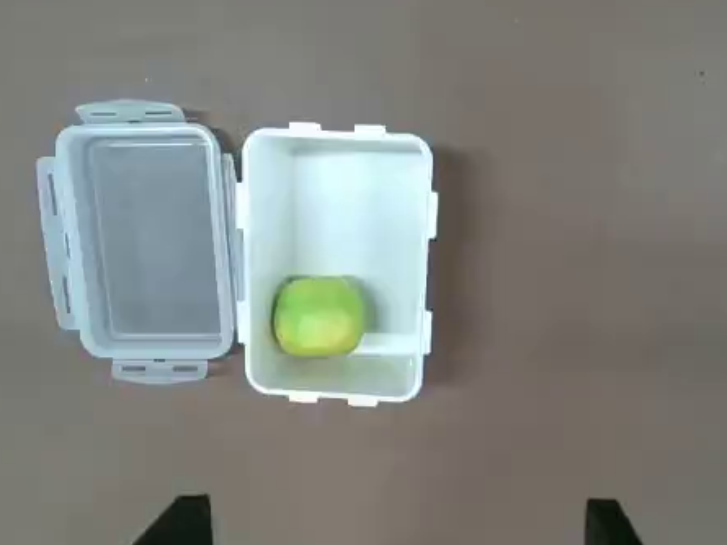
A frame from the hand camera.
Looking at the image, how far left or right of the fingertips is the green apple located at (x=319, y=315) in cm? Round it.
10 cm to the left
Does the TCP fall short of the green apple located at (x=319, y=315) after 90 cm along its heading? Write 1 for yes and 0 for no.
0
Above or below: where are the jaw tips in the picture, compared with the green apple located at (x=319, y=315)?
below
